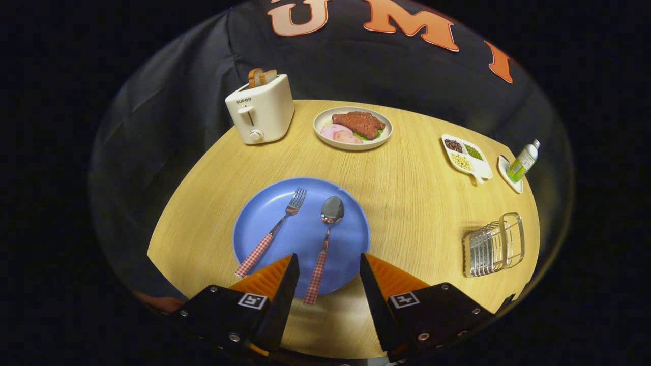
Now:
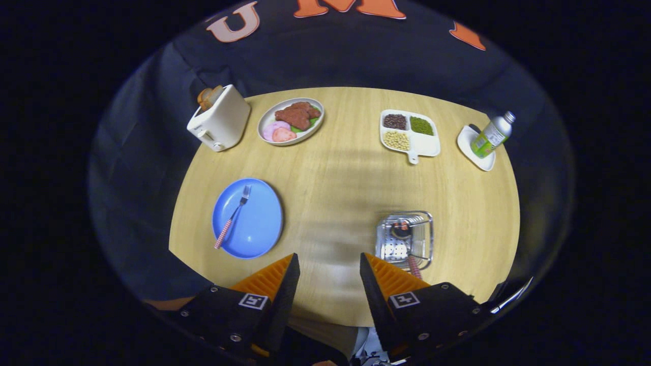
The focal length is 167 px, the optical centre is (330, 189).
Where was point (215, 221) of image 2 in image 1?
[237, 234]
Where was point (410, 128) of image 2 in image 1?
[467, 153]
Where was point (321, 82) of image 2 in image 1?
[367, 101]
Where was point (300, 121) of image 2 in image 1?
[367, 129]
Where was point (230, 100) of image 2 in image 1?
[284, 87]
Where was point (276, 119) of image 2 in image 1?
[334, 122]
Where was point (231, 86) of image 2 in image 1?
[285, 75]
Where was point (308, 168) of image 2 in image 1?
[384, 178]
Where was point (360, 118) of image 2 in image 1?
[422, 138]
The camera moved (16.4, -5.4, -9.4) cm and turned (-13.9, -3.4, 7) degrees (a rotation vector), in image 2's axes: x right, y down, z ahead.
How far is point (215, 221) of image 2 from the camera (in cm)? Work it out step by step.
In image 1: (237, 234)
Lens distortion: too large to triangulate
Depth ~ 34.0 cm
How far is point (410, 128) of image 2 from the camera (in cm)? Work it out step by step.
In image 1: (467, 153)
Lens distortion: too large to triangulate
Depth ~ 35.0 cm
